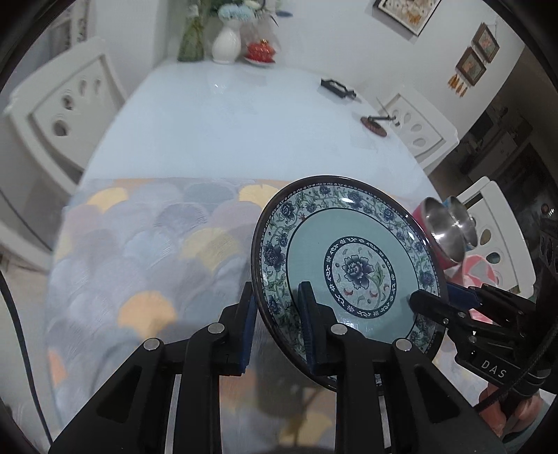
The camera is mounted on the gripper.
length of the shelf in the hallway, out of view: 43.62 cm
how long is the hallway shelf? the hallway shelf is 43.62 cm long.
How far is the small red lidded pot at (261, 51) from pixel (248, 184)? approximately 0.593 m
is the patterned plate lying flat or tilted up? it's tilted up, with its decorated face showing.
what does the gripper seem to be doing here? handling a decorated plate over a table
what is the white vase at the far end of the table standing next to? it's next to a green glass vase.
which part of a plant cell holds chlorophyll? the chloroplast
